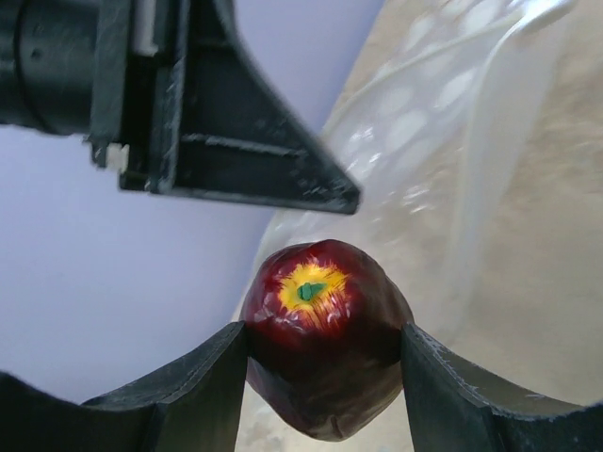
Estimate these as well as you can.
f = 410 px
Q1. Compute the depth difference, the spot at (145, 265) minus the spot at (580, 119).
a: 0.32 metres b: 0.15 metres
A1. a: 0.32 metres

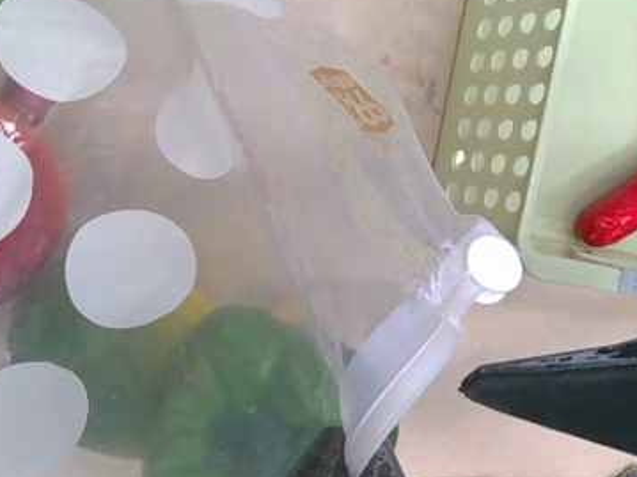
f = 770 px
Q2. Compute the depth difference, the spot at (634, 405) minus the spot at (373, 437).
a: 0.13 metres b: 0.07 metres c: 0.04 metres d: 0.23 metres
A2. b: 0.07 metres

